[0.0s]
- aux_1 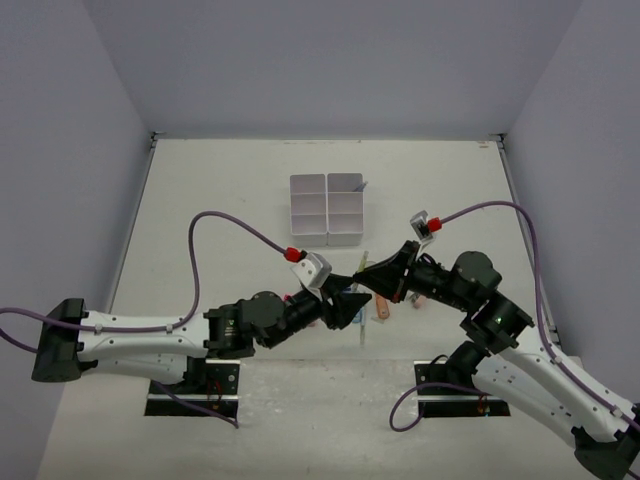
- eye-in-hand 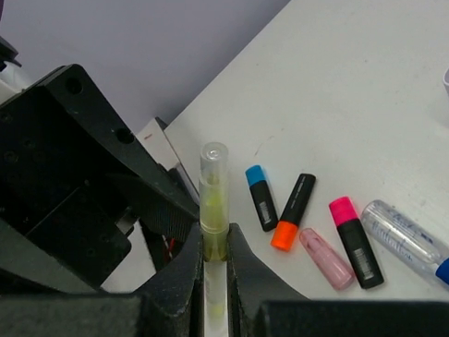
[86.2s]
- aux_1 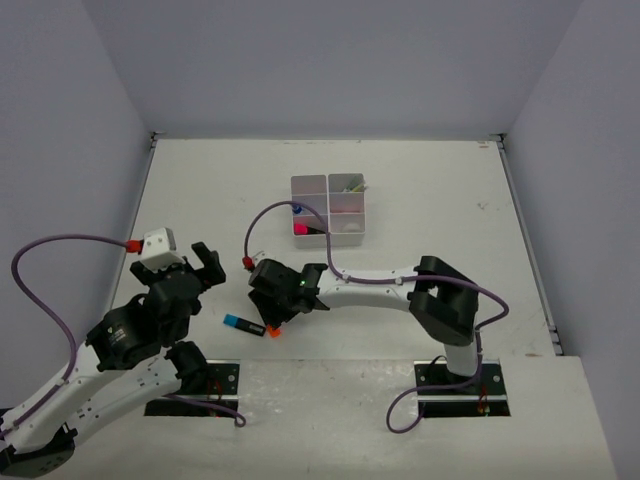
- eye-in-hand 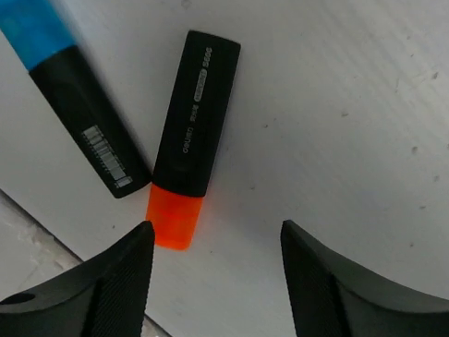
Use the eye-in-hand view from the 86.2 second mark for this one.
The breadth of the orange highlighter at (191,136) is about 2.7 cm.
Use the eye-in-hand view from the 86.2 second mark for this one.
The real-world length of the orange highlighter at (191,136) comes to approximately 10.3 cm.
